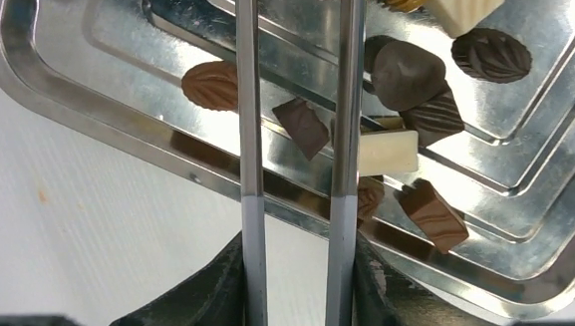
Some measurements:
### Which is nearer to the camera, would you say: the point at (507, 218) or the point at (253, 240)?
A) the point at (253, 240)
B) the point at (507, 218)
A) the point at (253, 240)

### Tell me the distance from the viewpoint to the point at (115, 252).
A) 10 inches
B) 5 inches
A) 10 inches

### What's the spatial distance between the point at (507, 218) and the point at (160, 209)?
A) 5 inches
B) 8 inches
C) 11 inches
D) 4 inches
B) 8 inches

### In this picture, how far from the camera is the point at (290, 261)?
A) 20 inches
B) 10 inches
B) 10 inches

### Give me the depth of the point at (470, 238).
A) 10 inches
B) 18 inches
A) 10 inches

